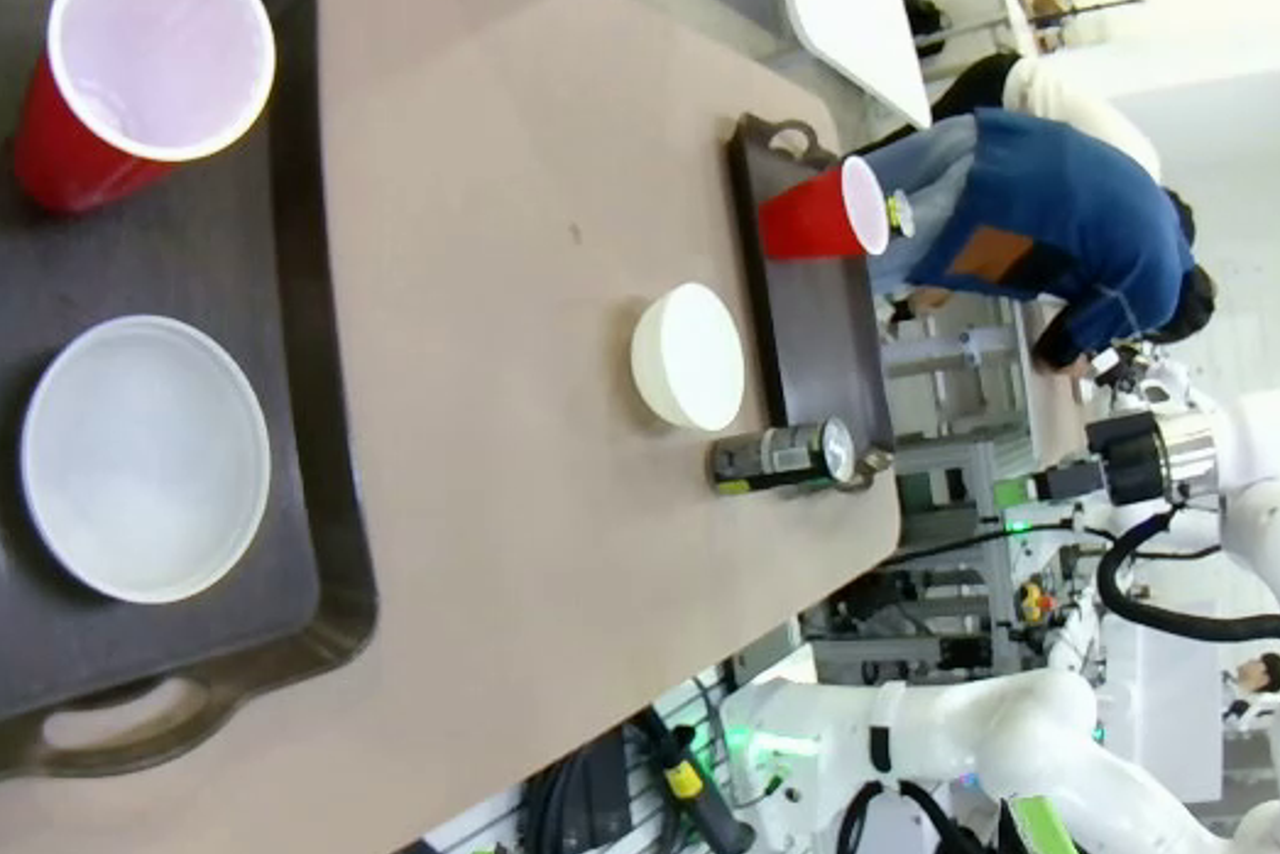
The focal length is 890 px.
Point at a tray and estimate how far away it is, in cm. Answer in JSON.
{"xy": [221, 245], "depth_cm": 37.8}
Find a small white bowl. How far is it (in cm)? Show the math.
Pixel: (688, 368)
Edge pixels: (687, 285), (687, 427)
Size in pixels = 427 - 285 = 142 px
Real size: about 10.9 cm
Depth = focal length * real size / size in pixels = 890 * 10.9 / 142 = 68.3 cm
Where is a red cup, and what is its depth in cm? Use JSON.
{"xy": [830, 214], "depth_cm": 85.5}
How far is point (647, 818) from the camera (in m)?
0.870
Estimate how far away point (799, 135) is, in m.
0.979
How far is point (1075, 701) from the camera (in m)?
0.898
